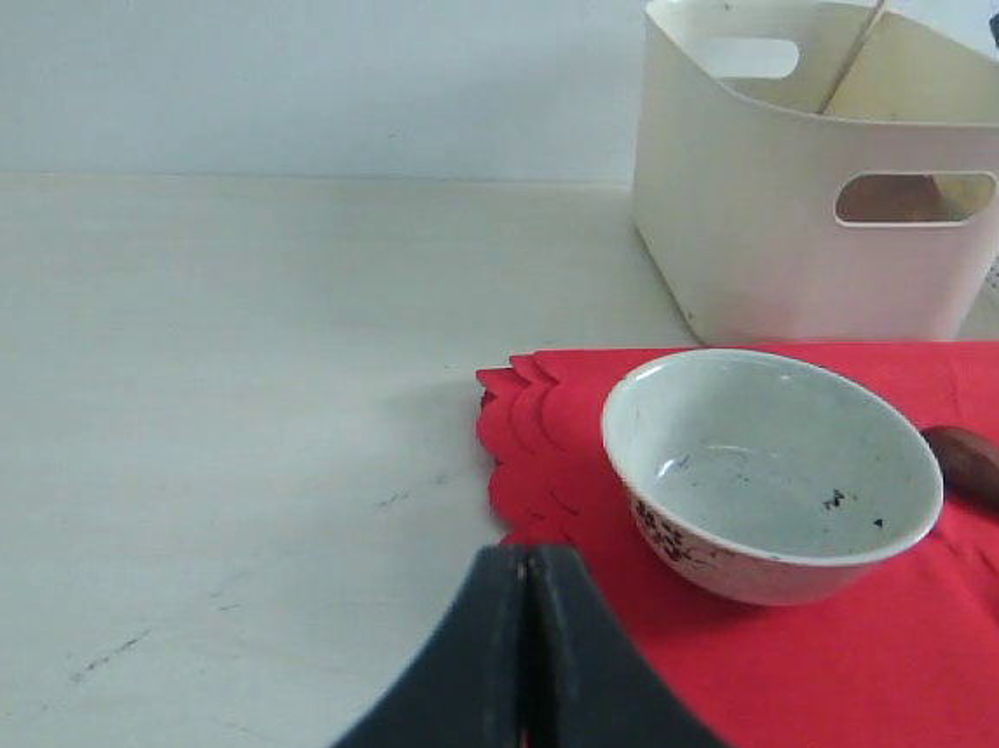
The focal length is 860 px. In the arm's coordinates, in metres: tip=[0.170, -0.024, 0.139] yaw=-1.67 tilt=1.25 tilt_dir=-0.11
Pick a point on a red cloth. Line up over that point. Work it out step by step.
Red cloth: at (877, 700)
Going straight down, the gripper lands: below the picture
Error right in the picture ≈ 0.130 m
Error up in the picture ≈ 0.092 m
Picture right, in the arm's axes = (cos(yaw), sin(yaw)) = (cos(-1.67), sin(-1.67)) = (-0.099, -0.995)
Picture up, in the arm's axes = (-sin(yaw), cos(yaw)) = (0.995, -0.099)
Move = error right × picture right + error up × picture up = 0.130 × (-0.099, -0.995) + 0.092 × (0.995, -0.099) = (0.079, -0.138) m
Goal = tip + move = (0.170, -0.024) + (0.079, -0.138) = (0.249, -0.162) m
Length of the move = √(0.079² + (-0.138)²) = 0.159 m
Lined up to begin with (within 0.02 m)? 0.159 ≥ 0.02, so no
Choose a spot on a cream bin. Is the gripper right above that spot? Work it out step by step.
Cream bin: at (808, 244)
Going straight down, the gripper lands: below the picture
Error right in the picture ≈ 0.141 m
Error up in the picture ≈ 0.292 m
Picture right, in the arm's axes = (cos(yaw), sin(yaw)) = (cos(-1.67), sin(-1.67)) = (-0.099, -0.995)
Picture up, in the arm's axes = (-sin(yaw), cos(yaw)) = (0.995, -0.099)
Move = error right × picture right + error up × picture up = 0.141 × (-0.099, -0.995) + 0.292 × (0.995, -0.099) = (0.277, -0.169) m
Goal = tip + move = (0.170, -0.024) + (0.277, -0.169) = (0.447, -0.193) m
Length of the move = √(0.277² + (-0.169)²) = 0.324 m
Lined up (within 0.02 m)? 0.324 ≥ 0.02, so no
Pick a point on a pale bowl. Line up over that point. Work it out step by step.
Pale bowl: at (771, 473)
Going straight down, the gripper lands: below the picture
Error right in the picture ≈ 0.121 m
Error up in the picture ≈ 0.208 m
Picture right, in the arm's axes = (cos(yaw), sin(yaw)) = (cos(-1.67), sin(-1.67)) = (-0.099, -0.995)
Picture up, in the arm's axes = (-sin(yaw), cos(yaw)) = (0.995, -0.099)
Move = error right × picture right + error up × picture up = 0.121 × (-0.099, -0.995) + 0.208 × (0.995, -0.099) = (0.195, -0.141) m
Goal = tip + move = (0.170, -0.024) + (0.195, -0.141) = (0.365, -0.165) m
Length of the move = √(0.195² + (-0.141)²) = 0.241 m
Lined up to begin with (within 0.02 m)? 0.241 ≥ 0.02, so no
